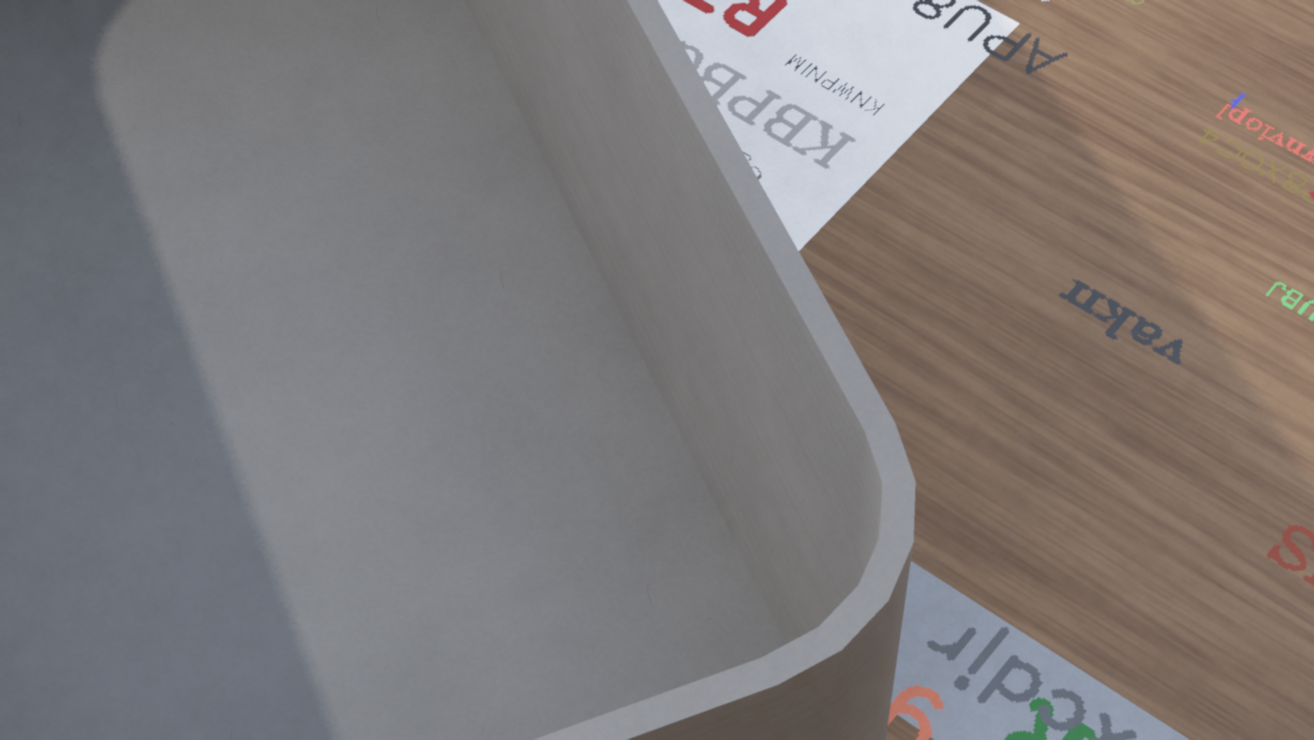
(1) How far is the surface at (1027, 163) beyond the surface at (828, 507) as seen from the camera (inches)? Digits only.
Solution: 4.6
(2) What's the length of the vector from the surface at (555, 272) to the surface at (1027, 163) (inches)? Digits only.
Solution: 3.7
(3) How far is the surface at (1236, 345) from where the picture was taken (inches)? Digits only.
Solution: 18.0
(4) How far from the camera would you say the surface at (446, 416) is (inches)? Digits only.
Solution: 17.5
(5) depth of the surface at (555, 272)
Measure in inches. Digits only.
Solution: 18.2
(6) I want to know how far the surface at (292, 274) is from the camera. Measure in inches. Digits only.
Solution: 18.2
